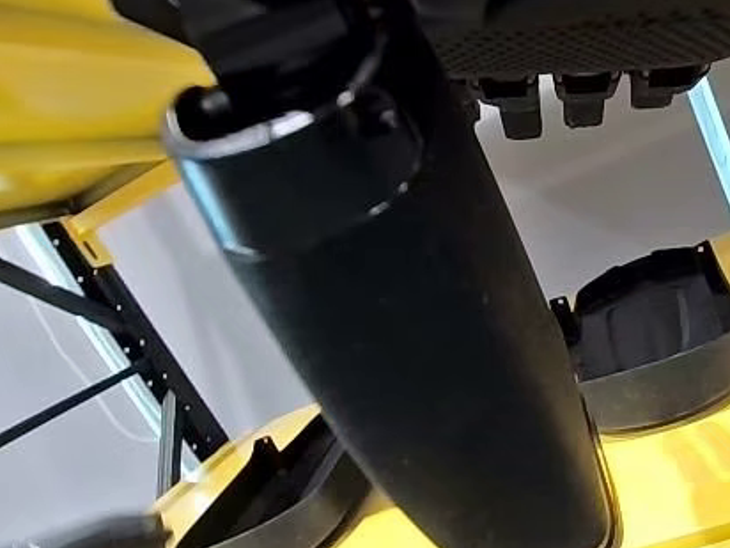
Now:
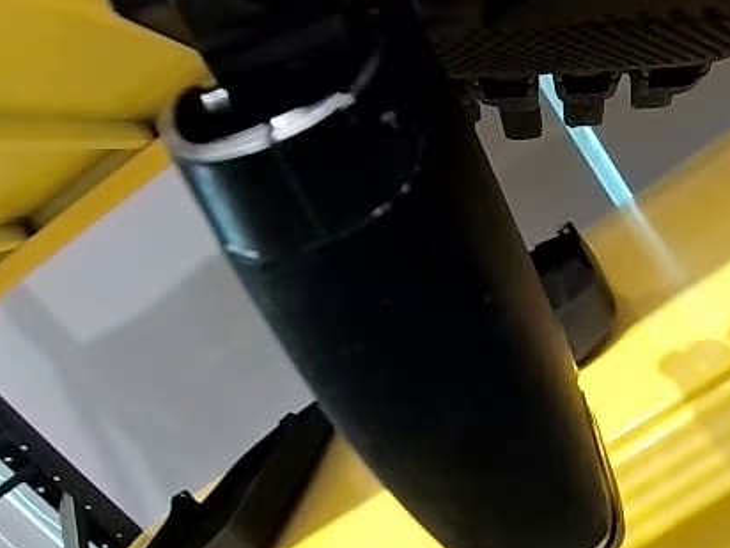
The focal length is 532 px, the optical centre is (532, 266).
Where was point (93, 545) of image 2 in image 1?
[185, 443]
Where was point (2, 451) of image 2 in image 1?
[124, 341]
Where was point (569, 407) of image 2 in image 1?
on the gripper
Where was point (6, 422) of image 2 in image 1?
[130, 316]
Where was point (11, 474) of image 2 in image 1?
[128, 364]
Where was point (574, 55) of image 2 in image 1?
on the gripper
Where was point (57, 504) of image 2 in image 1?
[161, 399]
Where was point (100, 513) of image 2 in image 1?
[195, 415]
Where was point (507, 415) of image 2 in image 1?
on the gripper
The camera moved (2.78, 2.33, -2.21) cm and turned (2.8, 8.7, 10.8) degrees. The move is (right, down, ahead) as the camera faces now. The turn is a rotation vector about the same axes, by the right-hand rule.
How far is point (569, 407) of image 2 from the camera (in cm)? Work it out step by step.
In image 1: it moves with the camera, so can't triangulate
Depth ~ 7.3 cm
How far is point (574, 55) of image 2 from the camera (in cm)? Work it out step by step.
In image 1: it moves with the camera, so can't triangulate
Depth ~ 7.2 cm
